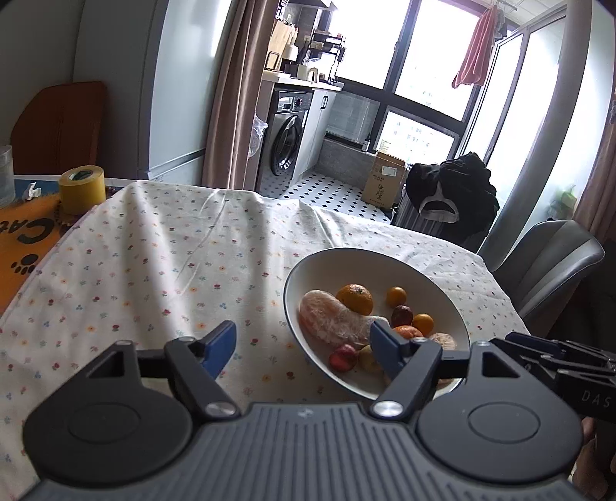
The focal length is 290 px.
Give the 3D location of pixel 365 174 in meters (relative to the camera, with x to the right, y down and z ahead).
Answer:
(0.610, -0.810, 2.684)

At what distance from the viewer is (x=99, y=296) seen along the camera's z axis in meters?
0.240

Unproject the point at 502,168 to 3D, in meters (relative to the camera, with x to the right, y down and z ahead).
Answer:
(1.223, -0.541, 1.387)

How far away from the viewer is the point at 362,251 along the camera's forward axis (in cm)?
35.5

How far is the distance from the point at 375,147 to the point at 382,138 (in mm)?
127

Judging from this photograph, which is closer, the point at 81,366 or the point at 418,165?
the point at 81,366

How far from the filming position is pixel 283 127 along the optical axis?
65.14 inches

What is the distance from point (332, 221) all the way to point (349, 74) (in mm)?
2624

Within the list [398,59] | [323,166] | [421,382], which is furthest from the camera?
[323,166]

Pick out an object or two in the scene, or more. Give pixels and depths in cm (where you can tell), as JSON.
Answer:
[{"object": "bowl", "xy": [327, 262], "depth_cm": 33.0}, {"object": "grey chair", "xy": [554, 262]}, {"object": "yellow tape roll", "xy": [82, 189], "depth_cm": 31.9}]

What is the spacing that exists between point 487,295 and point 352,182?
2.516 meters

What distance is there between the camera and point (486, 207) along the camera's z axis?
1.050m

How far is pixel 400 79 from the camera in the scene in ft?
7.297

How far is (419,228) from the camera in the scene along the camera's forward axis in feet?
4.188

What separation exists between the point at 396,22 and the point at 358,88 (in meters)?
0.836

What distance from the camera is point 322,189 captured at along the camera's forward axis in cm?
253.5

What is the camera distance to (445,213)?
1.136 meters

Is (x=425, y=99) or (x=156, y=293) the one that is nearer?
(x=156, y=293)
